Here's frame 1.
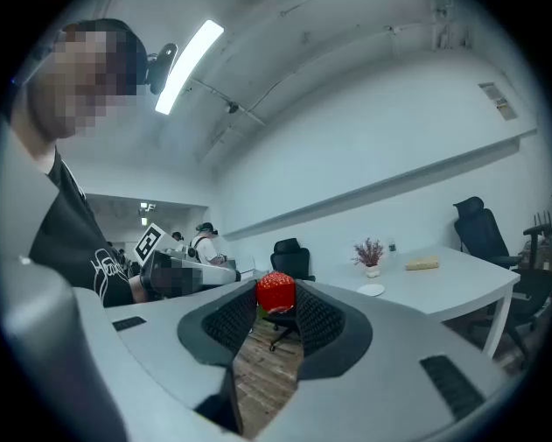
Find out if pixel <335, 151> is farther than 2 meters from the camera nope
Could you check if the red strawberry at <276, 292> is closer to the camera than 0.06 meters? nope
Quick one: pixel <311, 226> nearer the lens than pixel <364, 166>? nope
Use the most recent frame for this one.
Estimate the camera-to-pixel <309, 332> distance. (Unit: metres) 0.07 meters
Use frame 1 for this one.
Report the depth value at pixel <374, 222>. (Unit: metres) 1.16 meters
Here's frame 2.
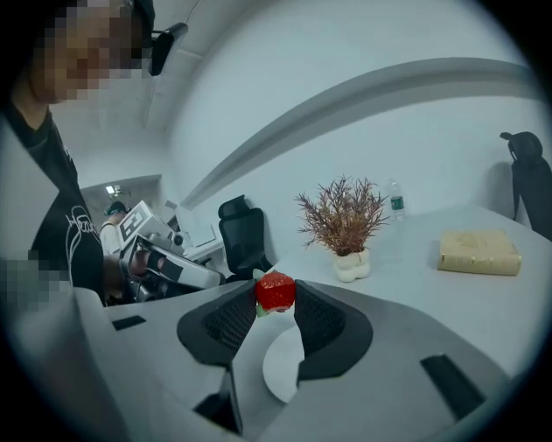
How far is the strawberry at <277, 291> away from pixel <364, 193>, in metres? 0.30 meters
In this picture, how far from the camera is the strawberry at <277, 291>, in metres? 0.10 meters
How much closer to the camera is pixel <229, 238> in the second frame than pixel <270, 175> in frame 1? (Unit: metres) 0.61 meters
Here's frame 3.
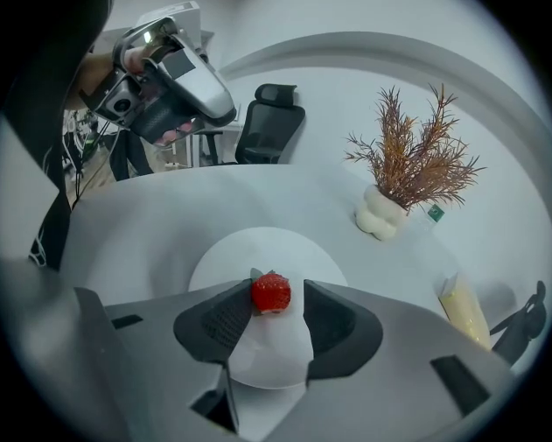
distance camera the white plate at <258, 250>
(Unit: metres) 0.14 meters
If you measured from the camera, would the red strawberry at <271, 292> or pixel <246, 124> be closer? the red strawberry at <271, 292>
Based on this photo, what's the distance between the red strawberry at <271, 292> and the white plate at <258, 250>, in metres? 0.05 meters
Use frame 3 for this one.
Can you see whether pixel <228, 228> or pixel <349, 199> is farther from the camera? pixel <349, 199>
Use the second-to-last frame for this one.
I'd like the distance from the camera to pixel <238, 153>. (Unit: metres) 0.99 meters
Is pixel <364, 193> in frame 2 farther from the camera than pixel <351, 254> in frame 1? nope
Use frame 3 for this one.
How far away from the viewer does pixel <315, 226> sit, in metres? 0.21 meters
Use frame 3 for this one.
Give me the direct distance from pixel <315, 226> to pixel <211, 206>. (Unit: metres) 0.17 meters
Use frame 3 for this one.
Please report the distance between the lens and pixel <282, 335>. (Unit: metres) 0.09 meters
